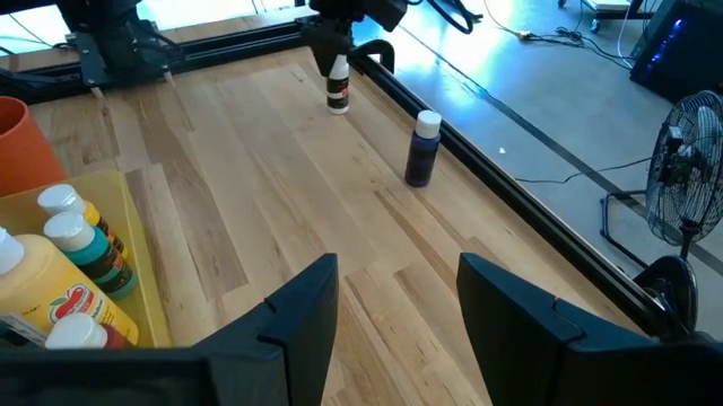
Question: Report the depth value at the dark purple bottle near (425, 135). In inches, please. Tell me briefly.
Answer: Somewhere near 16.5 inches.

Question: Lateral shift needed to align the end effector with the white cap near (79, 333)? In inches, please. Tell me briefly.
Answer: Best guess: 7.8 inches left.

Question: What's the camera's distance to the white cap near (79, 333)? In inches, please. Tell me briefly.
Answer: About 9.2 inches from the camera.

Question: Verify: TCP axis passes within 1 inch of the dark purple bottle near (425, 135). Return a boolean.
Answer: False

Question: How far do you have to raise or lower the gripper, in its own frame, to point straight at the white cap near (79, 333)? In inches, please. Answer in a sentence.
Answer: Jog 4.2 inches down.

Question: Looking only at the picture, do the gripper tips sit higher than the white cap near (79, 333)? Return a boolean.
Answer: True.

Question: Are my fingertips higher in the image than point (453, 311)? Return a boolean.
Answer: True.

